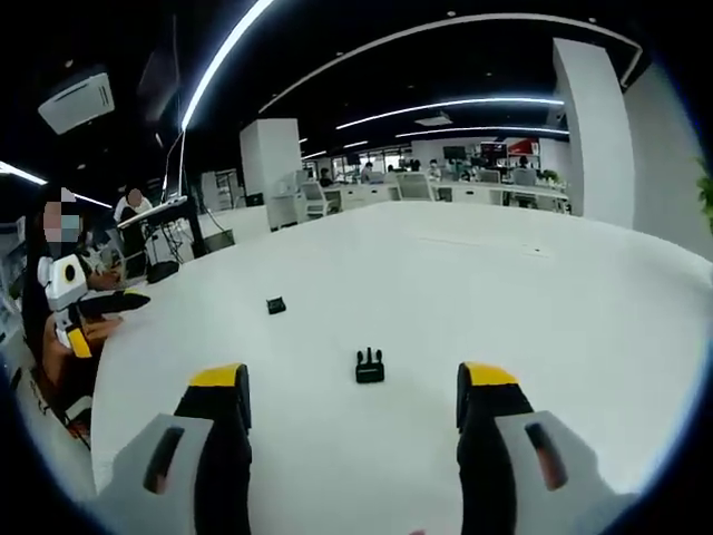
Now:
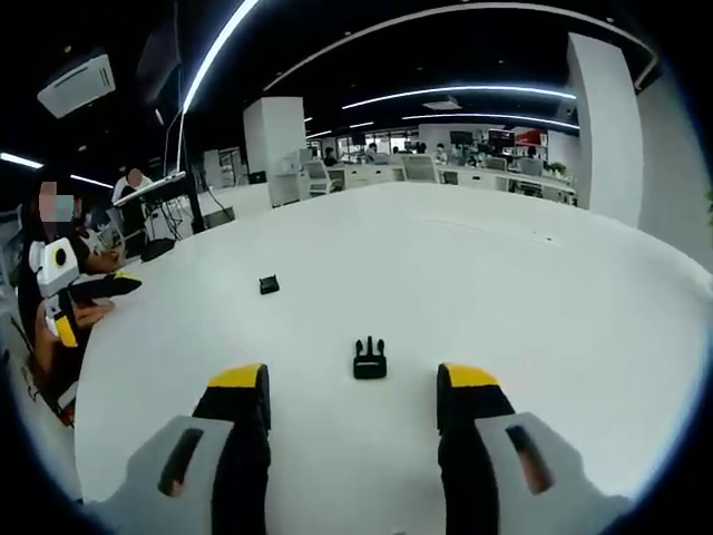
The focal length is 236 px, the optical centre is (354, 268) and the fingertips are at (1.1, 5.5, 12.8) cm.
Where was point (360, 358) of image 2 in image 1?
[361, 366]
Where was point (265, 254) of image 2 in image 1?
[268, 277]
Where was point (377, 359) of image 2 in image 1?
[375, 366]
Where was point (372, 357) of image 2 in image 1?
[371, 364]
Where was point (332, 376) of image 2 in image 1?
[335, 383]
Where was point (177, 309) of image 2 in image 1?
[187, 330]
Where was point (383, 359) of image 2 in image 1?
[381, 366]
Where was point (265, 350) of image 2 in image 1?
[270, 365]
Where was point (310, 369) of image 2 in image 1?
[315, 379]
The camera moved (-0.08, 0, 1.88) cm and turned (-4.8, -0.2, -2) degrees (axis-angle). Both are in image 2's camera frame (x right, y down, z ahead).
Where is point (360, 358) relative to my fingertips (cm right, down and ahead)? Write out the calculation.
Same point in image 1: (361, 366)
Lens distortion: too large to triangulate
Depth ≈ 13.9 cm
Right of the camera ≈ 0.3 cm
Down from the camera ≈ 5.5 cm
From the fingertips = (right, down, depth) - fingertips = (0.3, 5.5, 13.9) - (1.1, 5.5, 12.8) = (-0.8, 0.0, 1.1) cm
Is that point where the fingertips would close? maybe
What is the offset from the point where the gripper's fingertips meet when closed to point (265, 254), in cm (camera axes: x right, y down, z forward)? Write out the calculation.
Same point in image 1: (268, 277)
Lens distortion: small
With the camera's turn undone = (268, 277) rotated by (4.8, 0.2, 2) degrees = (269, 254)
Disparity in x = 269 - 265 = 4 px, too small to triangulate
Depth ≈ 33.4 cm
Right of the camera ≈ -13.3 cm
Down from the camera ≈ -2.1 cm
From the fingertips = (right, down, depth) - fingertips = (-13.3, -2.1, 33.4) - (1.1, 5.5, 12.8) = (-14.4, -7.6, 20.6) cm
Is that point where the fingertips would close? no
